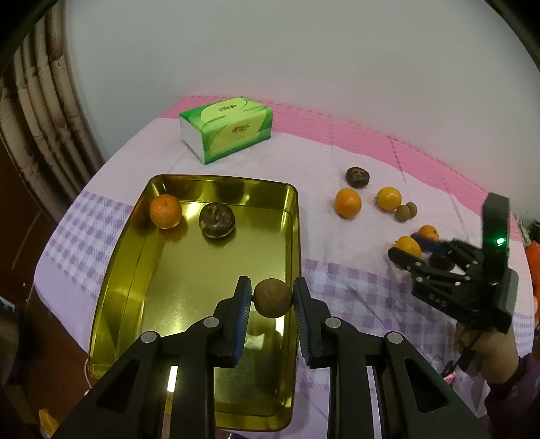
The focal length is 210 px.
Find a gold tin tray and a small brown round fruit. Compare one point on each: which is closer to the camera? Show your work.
Gold tin tray: at (165, 279), depth ≈ 19.9 cm
Small brown round fruit: at (272, 294), depth ≈ 10.9 cm
Compare the depths: 10.9 < 19.9
Answer: small brown round fruit
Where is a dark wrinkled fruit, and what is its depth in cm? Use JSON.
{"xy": [357, 177], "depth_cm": 29.7}
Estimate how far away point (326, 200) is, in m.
0.284
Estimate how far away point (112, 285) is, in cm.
15.3
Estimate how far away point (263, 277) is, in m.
0.214
